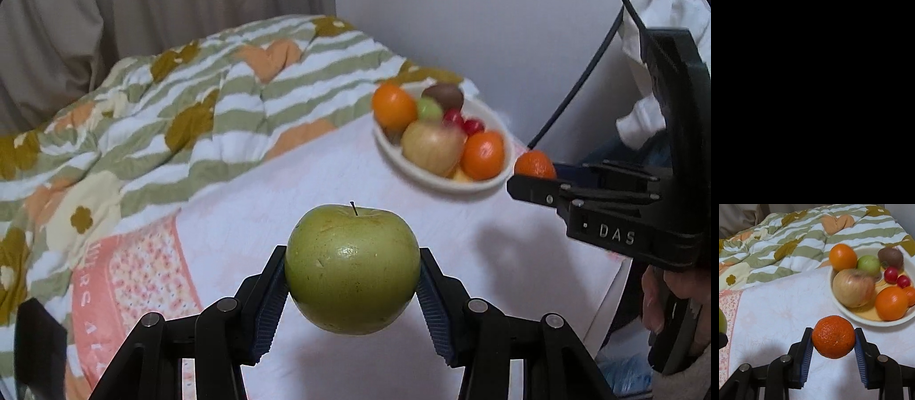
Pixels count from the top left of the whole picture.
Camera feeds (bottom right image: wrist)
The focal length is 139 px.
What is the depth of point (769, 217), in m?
0.992
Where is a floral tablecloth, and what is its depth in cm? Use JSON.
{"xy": [787, 315], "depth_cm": 27.5}
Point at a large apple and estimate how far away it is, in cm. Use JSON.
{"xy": [853, 287], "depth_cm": 20.7}
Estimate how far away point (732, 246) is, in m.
0.781
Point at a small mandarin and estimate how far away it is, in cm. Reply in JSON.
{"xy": [833, 339], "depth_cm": 9.9}
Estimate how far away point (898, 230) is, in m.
0.662
